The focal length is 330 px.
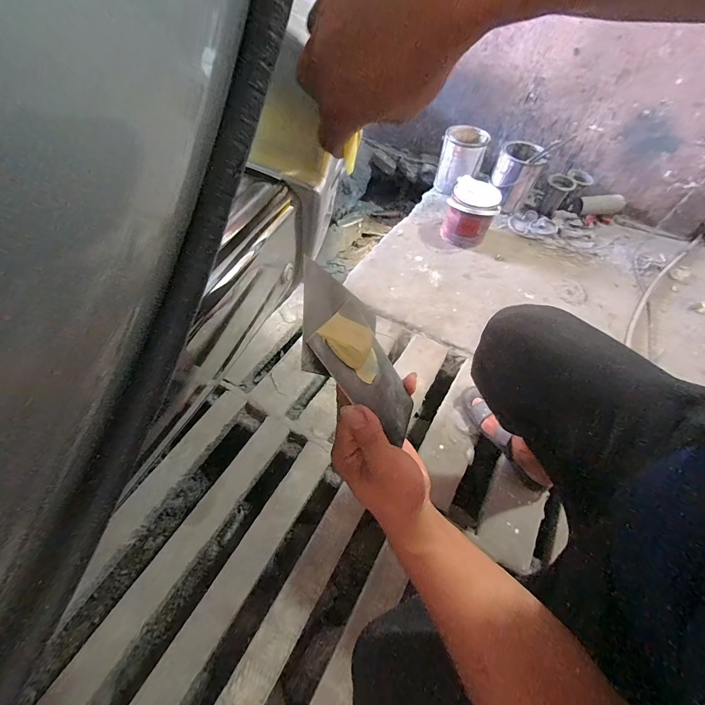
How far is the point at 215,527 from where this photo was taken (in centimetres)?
68.4

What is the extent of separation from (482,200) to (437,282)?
0.319 m

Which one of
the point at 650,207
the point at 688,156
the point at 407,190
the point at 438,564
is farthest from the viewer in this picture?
the point at 407,190

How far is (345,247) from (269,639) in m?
1.360

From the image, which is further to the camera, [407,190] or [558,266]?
[407,190]

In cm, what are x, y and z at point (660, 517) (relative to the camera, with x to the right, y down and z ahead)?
(32.7, 17.5, 35.5)

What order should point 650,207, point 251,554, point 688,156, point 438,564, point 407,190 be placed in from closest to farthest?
point 438,564, point 251,554, point 688,156, point 650,207, point 407,190

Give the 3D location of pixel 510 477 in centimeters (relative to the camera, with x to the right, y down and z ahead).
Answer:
(34.8, 27.5, 73.3)

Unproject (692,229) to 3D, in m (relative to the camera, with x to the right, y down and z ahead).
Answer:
(1.302, -0.469, 1.278)

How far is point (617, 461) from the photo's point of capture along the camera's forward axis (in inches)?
15.34

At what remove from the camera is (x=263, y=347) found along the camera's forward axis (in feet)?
3.081

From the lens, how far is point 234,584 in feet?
2.241

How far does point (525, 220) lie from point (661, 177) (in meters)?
0.474

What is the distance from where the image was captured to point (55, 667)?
672 mm

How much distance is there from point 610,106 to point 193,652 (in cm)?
187.3

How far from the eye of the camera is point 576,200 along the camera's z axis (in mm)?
1283

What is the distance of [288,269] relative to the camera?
36.8 centimetres

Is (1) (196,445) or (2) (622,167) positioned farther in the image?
(2) (622,167)

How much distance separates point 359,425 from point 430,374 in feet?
2.245

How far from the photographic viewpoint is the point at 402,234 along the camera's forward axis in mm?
1207

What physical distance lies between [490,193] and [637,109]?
55.5 cm

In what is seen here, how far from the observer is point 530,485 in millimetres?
724

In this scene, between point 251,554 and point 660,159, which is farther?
point 660,159
